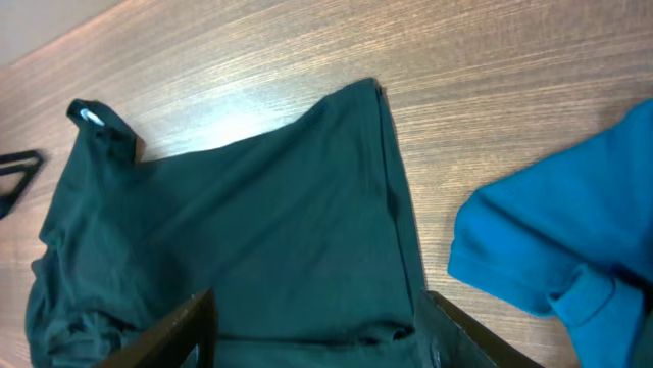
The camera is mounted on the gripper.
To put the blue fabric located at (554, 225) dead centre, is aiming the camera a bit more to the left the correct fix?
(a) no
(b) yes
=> (a)
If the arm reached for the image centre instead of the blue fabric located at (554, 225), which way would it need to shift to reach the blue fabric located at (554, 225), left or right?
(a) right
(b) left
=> (a)
